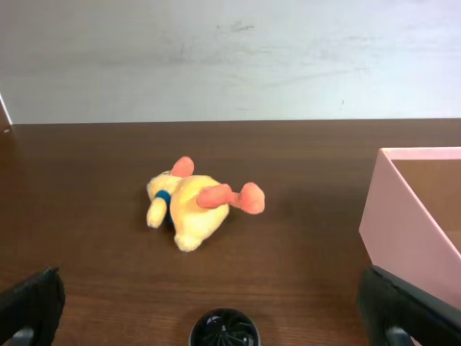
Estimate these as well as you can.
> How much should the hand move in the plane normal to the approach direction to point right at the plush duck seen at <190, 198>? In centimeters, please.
2 cm to the left; 9 cm down
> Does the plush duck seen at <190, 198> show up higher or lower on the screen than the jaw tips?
higher
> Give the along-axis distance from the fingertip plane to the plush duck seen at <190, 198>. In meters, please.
0.20 m
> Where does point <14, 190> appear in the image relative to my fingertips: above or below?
above
